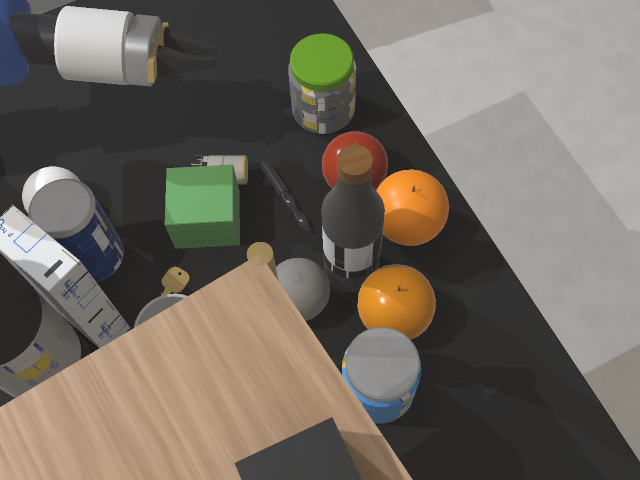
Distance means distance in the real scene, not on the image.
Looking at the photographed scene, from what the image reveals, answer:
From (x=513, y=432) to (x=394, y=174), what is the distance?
0.293 metres

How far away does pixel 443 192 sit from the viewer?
0.843 meters

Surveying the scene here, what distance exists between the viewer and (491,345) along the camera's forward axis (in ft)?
2.740

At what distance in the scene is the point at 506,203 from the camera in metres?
1.876

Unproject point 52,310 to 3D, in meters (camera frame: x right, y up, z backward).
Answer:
(-0.248, -0.065, -0.736)

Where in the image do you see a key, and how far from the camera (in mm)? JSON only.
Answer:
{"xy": [174, 280], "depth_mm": 872}

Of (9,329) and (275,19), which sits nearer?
(9,329)

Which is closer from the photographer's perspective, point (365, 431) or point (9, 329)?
point (365, 431)

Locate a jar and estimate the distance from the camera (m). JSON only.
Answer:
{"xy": [382, 372], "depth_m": 0.725}

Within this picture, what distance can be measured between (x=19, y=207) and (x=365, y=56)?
45.5cm

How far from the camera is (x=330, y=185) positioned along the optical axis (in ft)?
2.902

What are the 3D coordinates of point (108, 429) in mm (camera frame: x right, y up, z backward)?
(-133, -119, -499)

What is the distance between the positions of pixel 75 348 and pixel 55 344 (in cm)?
5.4

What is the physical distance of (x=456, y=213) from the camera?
35.48 inches

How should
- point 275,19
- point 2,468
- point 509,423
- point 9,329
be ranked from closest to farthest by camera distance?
point 2,468, point 9,329, point 509,423, point 275,19

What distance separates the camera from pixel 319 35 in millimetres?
886

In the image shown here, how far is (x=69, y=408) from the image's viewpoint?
19.88 inches

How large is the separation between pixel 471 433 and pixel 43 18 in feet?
1.958

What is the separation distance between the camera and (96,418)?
1.647 feet
